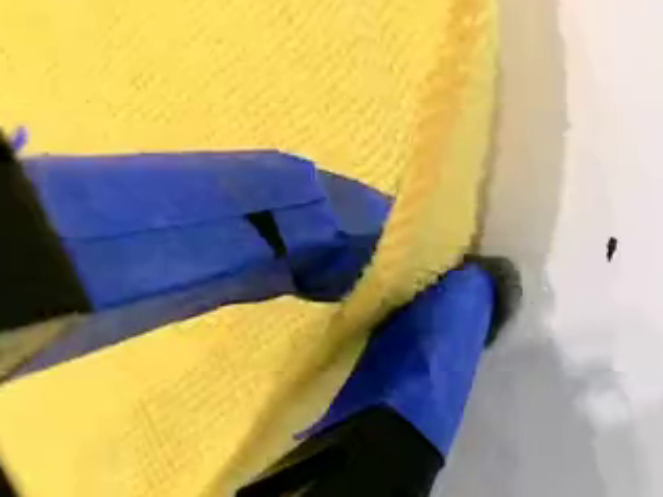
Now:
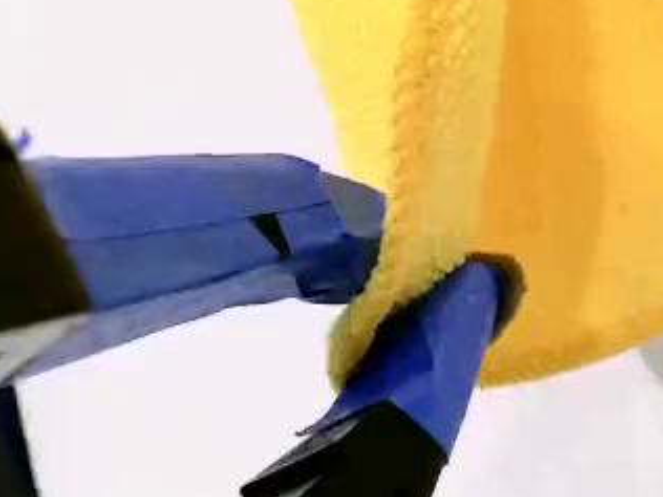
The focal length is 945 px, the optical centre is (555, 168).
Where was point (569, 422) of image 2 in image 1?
out of view
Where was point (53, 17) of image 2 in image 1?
out of view
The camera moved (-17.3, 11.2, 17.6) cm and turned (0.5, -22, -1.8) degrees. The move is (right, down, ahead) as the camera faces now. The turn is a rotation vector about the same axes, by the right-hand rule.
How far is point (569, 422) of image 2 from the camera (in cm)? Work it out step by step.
Same point in image 1: out of view, so can't triangulate
Estimated depth ≈ 23.0 cm
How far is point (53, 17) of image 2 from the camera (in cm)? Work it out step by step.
Same point in image 1: out of view, so can't triangulate
Estimated depth ≈ 38.6 cm
